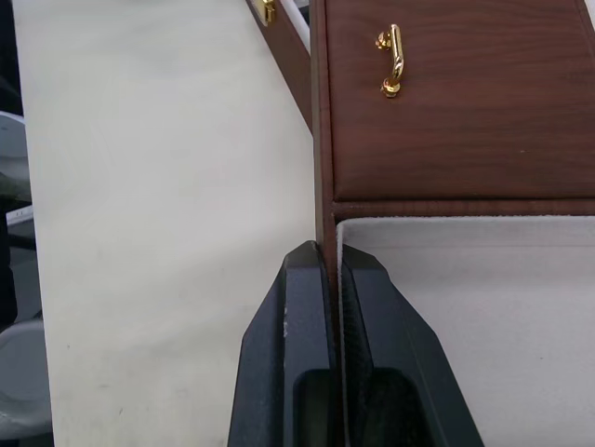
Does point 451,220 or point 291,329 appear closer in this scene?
point 291,329

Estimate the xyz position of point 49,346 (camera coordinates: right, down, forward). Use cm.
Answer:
(-12.6, 6.3, 18.4)

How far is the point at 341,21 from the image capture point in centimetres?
10.1

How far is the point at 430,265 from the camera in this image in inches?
4.05

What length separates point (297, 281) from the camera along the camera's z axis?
0.07m

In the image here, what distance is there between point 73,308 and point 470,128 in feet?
0.67

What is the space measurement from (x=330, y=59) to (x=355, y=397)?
3.22 inches

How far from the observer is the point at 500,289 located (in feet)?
0.34

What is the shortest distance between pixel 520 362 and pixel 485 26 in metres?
0.10

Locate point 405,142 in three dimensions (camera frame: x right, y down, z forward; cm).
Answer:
(2.7, -2.0, 8.7)

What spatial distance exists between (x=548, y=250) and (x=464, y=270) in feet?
0.08

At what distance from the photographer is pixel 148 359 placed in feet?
0.59

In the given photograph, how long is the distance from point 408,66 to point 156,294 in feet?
0.54

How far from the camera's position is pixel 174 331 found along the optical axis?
18.6cm

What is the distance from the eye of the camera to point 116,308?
191 millimetres

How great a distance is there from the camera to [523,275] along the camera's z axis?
0.338ft

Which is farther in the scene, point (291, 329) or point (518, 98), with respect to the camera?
point (518, 98)

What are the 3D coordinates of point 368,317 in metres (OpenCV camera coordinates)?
(0.013, 0.017, 0.065)

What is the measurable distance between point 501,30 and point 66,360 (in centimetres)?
22.9

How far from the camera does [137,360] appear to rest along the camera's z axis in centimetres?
18.1

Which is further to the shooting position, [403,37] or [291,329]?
[403,37]
